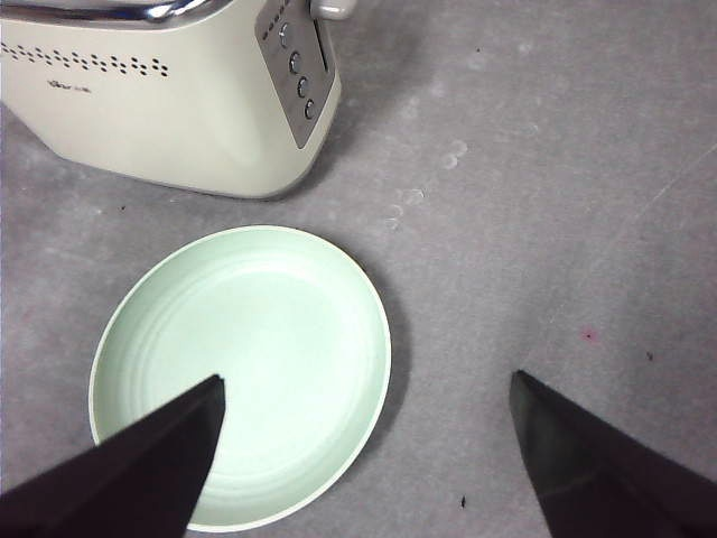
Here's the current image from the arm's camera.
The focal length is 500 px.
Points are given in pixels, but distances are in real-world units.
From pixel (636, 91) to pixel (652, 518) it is 43.3 centimetres.
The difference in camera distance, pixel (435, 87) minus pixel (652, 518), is 37.8 centimetres.
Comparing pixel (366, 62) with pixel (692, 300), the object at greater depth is pixel (366, 62).
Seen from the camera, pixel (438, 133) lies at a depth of 42.5 centimetres.
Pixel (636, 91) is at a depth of 41.9 centimetres.
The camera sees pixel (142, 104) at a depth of 31.8 centimetres.
